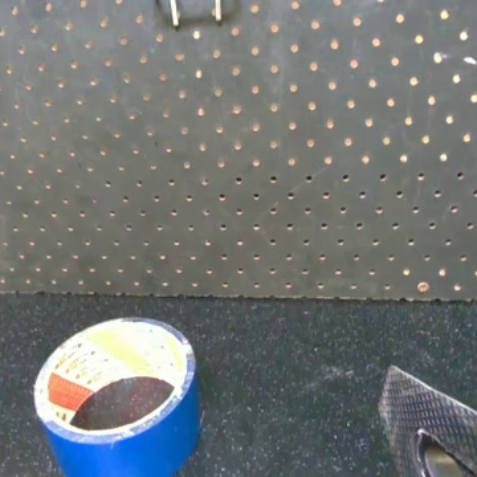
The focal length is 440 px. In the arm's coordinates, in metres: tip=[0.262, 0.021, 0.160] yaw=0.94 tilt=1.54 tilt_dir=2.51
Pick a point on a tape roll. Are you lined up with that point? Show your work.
Tape roll: pixel (118, 395)
Spot straight below the gripper: below the image
Gap right in the image ~ -0.058 m
Gap up in the image ~ 0.126 m
Image right, in the arm's axes = (cos(yaw), sin(yaw)) = (cos(0.94), sin(0.94)) = (0.590, 0.808)
Image up, in the arm's axes = (-sin(yaw), cos(yaw)) = (-0.808, 0.590)
Move = gap right * image right + gap up * image up = -0.058 * (0.590, 0.808) + 0.126 * (-0.808, 0.590) = (-0.136, 0.027) m
Target = tip + move = (0.262, 0.021) + (-0.136, 0.027) = (0.126, 0.048) m
Distance to move = sqrt((-0.136)**2 + 0.027**2) = 0.139 m
Lined up (within 0.02 m)? 0.139 >= 0.02, so no
